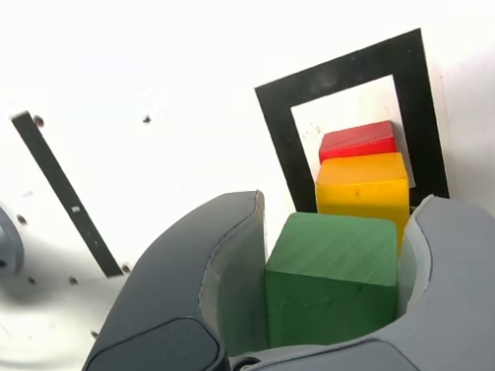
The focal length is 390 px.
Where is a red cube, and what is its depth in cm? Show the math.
Position in the image: (355, 140)
Opposite edges: (320, 146), (395, 135)
Size in the image = √((395 - 320)² + (146 - 135)²) = 76 px
True size ≈ 4.1 cm
Distance from the camera = focal length · true size / size in the image = 390 · 4.1 / 76 = 21.0 cm
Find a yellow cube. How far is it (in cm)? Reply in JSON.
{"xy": [361, 187], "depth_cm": 16.7}
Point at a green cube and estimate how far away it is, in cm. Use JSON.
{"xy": [333, 280], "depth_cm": 11.5}
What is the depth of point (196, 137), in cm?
26.2
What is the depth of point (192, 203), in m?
0.29
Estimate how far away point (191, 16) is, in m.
0.23
